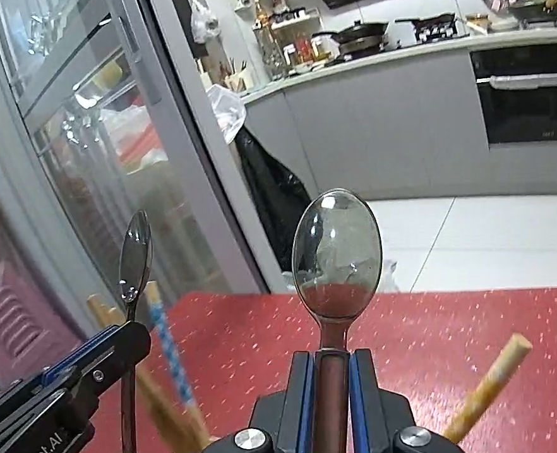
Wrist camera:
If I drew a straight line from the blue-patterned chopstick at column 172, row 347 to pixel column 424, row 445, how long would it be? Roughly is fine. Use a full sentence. A string stretched from the blue-patterned chopstick at column 172, row 347 to pixel column 424, row 445 would measure 19 cm.
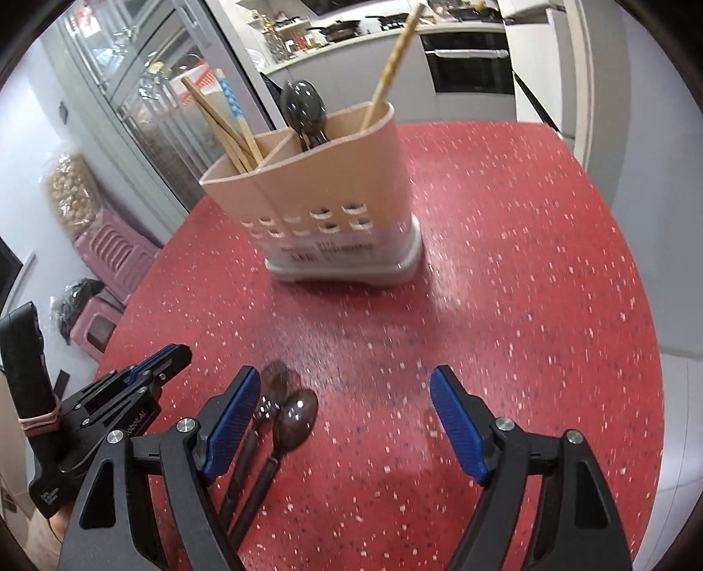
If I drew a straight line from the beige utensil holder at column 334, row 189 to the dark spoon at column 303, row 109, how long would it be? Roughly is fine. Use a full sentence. A string stretched from the beige utensil holder at column 334, row 189 to the dark spoon at column 303, row 109 would measure 9 cm.
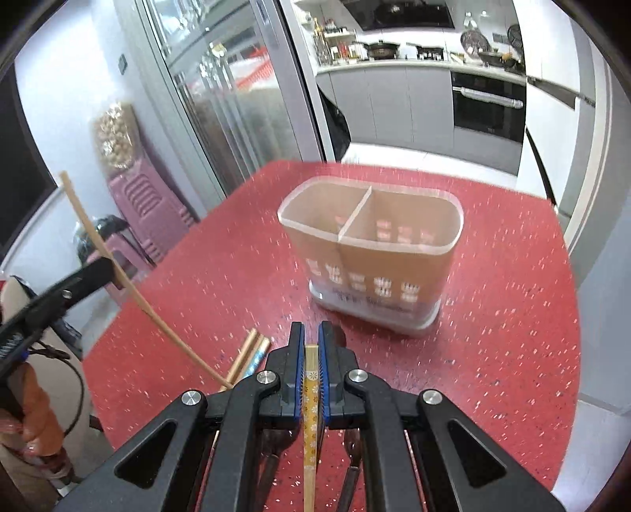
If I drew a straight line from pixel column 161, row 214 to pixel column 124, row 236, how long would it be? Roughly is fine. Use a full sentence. A string stretched from pixel column 161, row 214 to pixel column 124, row 236 would measure 28 cm.
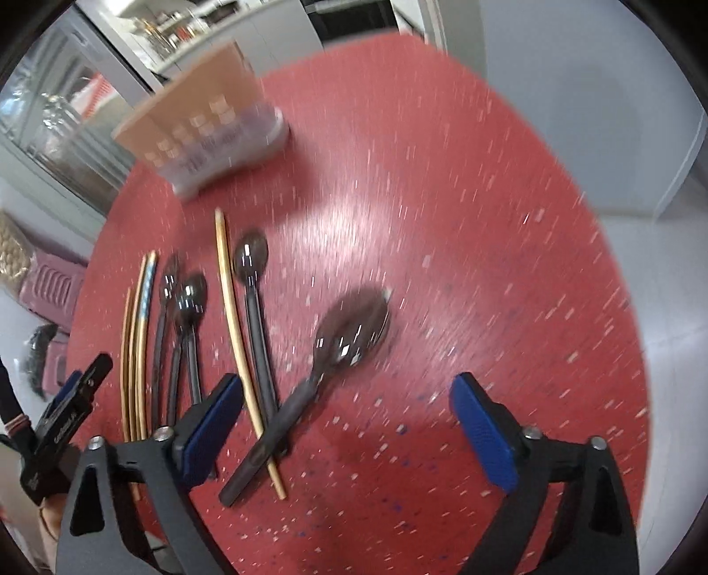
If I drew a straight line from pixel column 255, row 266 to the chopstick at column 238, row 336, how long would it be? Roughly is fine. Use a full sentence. A string stretched from pixel column 255, row 266 to the chopstick at column 238, row 336 would measure 5 cm.
